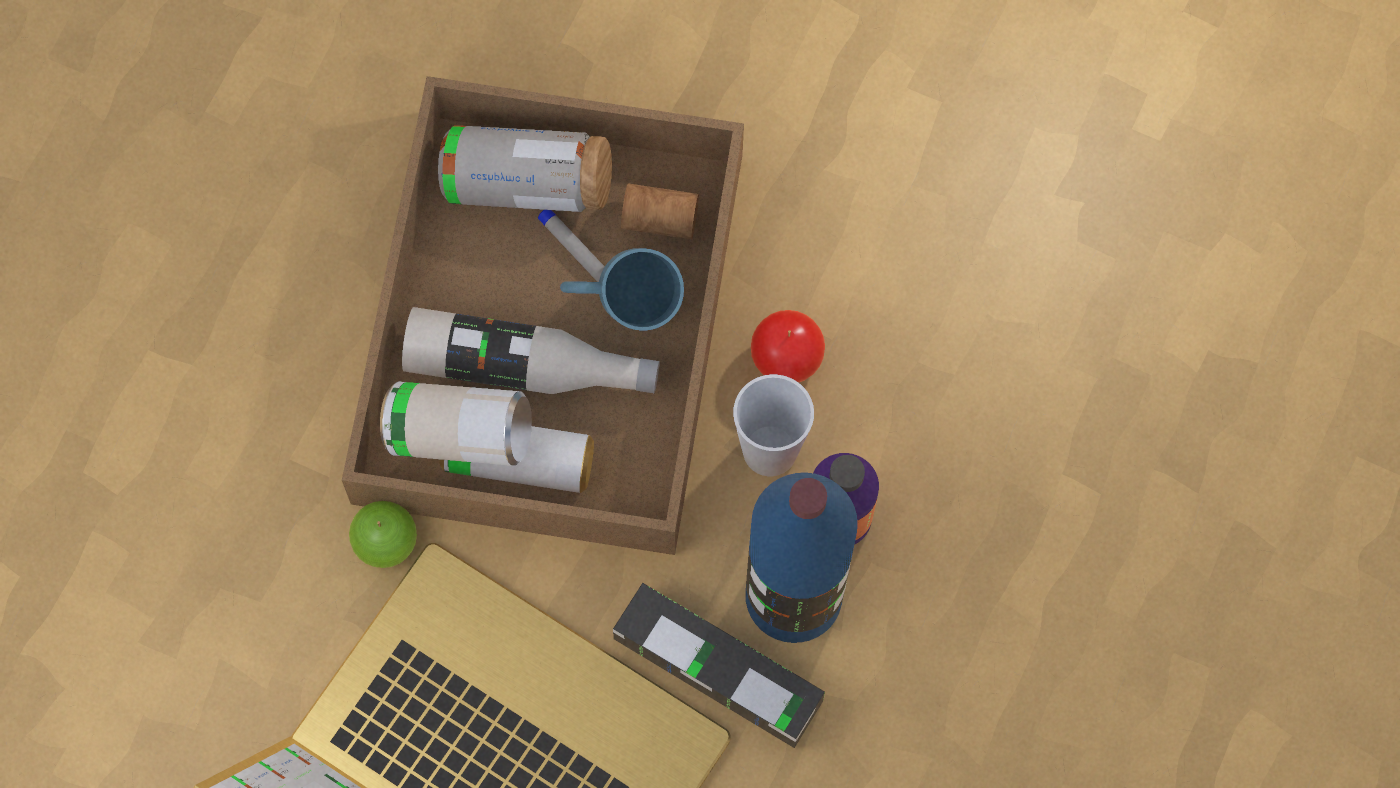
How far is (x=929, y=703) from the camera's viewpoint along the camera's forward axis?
2.541m

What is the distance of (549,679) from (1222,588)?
61.4 cm

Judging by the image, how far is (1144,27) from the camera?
9.052 ft

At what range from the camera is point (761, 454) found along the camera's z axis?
2.523m

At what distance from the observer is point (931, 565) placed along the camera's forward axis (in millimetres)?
2582

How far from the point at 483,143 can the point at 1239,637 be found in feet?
2.702

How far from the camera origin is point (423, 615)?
8.371ft

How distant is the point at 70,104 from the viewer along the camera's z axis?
2725 mm

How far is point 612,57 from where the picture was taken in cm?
274.5

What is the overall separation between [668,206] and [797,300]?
0.492ft

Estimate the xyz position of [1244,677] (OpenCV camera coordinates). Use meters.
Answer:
(0.488, 0.254, 2.550)

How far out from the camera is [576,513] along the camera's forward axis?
2518 mm

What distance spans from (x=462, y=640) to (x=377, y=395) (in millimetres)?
240

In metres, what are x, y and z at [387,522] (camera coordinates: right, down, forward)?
(-0.279, 0.115, 2.534)

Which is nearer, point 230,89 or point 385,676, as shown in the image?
point 385,676

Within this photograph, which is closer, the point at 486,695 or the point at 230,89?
the point at 486,695
